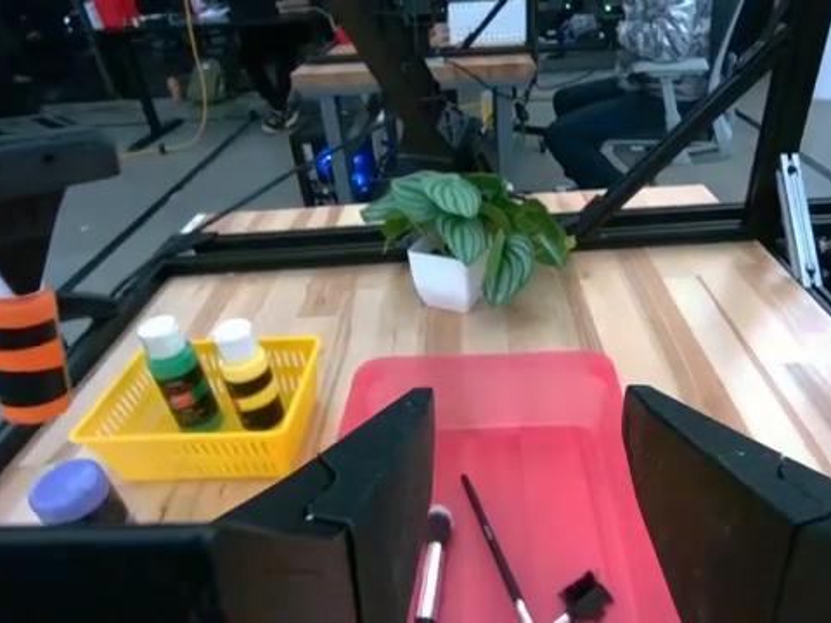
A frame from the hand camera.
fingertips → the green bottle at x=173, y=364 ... 39 centimetres
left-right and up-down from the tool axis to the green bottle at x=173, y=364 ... left: 24 centimetres; down: 12 centimetres
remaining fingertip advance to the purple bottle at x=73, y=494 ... 14 centimetres
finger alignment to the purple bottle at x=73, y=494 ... left: 22 centimetres; down: 13 centimetres
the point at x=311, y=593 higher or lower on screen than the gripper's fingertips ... lower
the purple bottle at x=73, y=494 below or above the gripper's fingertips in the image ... below
